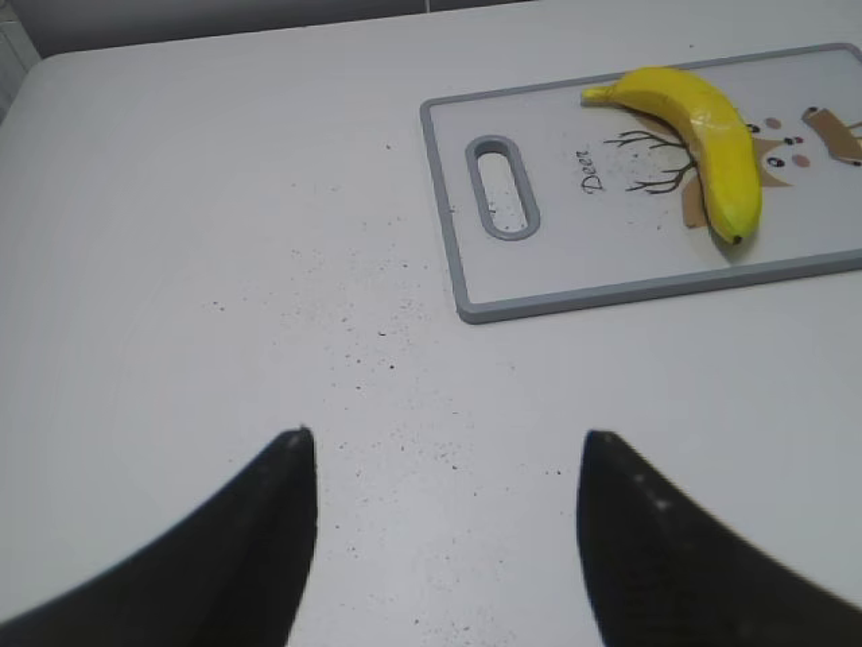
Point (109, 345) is 0.0 centimetres above the table.
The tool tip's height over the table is 21.7 centimetres.
